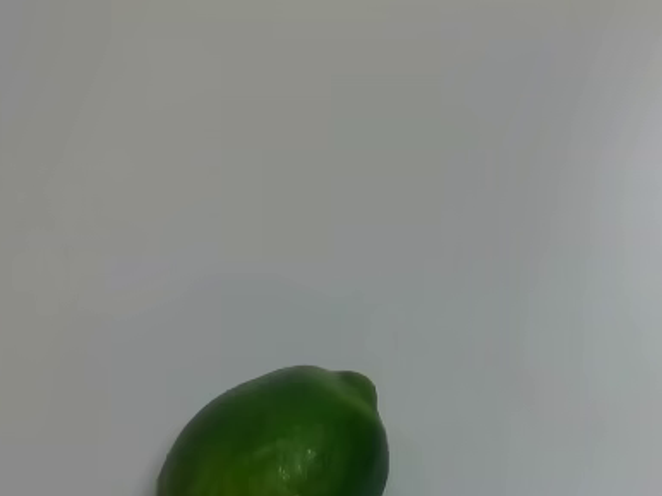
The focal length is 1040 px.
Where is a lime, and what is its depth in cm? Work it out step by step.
Location: (273, 476)
Edges: (158, 478), (386, 478)
Apparent size = 386 - 158 = 228 px
Actual size ~ 7.7 cm
Depth = focal length * actual size / apparent size = 1040 * 7.7 / 228 = 35.1 cm
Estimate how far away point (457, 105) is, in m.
0.51
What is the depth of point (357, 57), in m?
0.53
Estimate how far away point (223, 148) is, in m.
0.49
